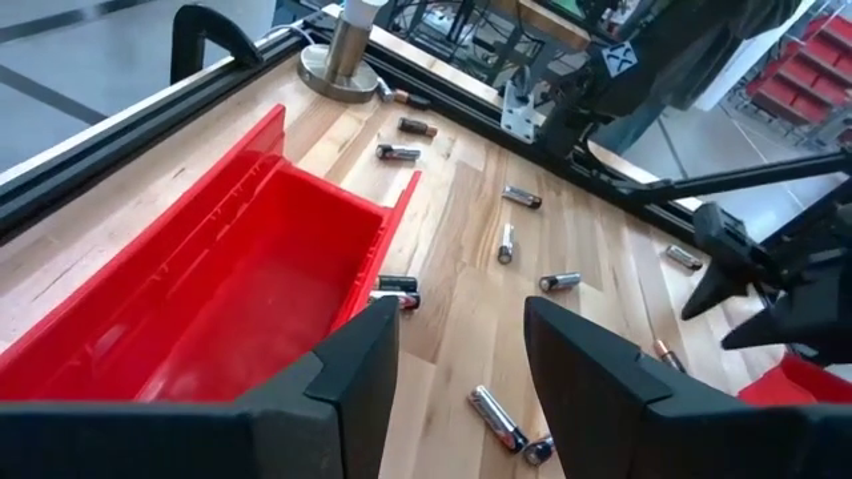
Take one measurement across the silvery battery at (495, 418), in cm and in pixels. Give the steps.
Actual span: about 5.0 cm
Endpoints: (472, 390), (522, 449)
Apparent span = sqrt((522 - 472)^2 + (449 - 390)^2) = 77 px
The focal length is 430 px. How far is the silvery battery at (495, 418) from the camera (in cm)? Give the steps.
Depth = focal length * actual span / apparent span = 430 * 5.0 / 77 = 27.9 cm
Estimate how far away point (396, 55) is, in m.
0.63
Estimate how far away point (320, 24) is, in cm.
58.1
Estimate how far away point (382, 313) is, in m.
0.09
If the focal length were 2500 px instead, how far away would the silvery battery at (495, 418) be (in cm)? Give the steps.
Depth = focal length * actual span / apparent span = 2500 * 5.0 / 77 = 162.3 cm
